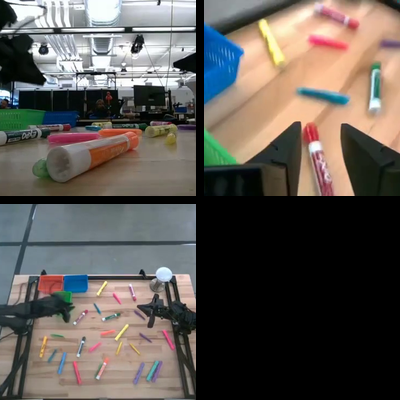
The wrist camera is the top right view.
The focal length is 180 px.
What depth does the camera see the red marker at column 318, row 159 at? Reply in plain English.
213 mm from the camera.

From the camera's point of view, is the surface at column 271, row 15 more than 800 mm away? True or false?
False

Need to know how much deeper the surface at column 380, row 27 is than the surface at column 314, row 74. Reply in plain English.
Approximately 150 mm.

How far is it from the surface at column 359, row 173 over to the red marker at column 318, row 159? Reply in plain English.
Somewhere around 141 mm.

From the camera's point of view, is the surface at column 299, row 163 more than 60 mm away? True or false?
True

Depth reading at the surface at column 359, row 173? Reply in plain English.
77 mm.

